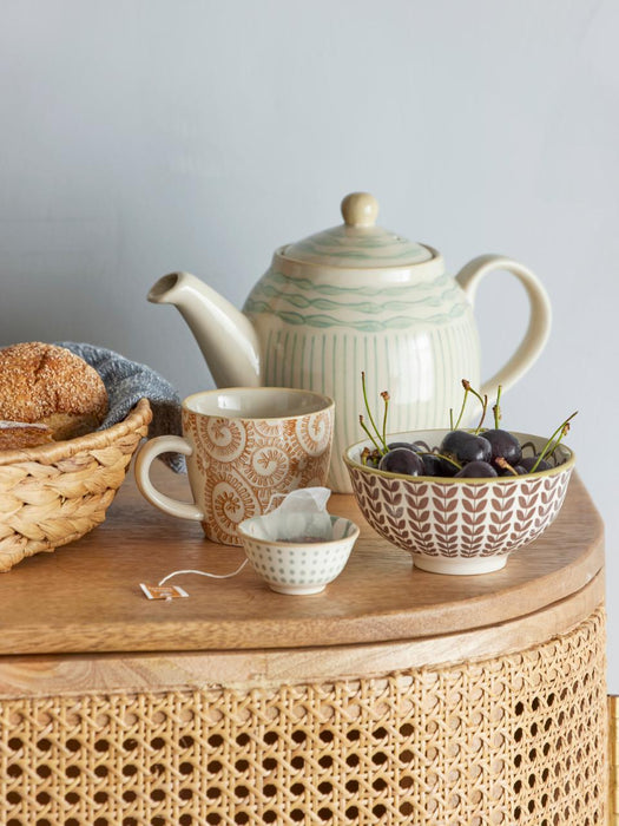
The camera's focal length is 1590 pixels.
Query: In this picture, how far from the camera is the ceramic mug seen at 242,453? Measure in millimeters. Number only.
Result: 893
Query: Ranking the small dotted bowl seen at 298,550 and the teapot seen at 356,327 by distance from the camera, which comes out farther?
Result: teapot
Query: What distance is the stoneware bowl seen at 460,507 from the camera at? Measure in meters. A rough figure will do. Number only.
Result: 0.83
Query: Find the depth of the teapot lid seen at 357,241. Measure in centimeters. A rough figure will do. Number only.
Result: 100
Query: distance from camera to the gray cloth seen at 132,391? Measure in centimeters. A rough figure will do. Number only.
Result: 95
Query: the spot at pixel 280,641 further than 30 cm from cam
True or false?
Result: True
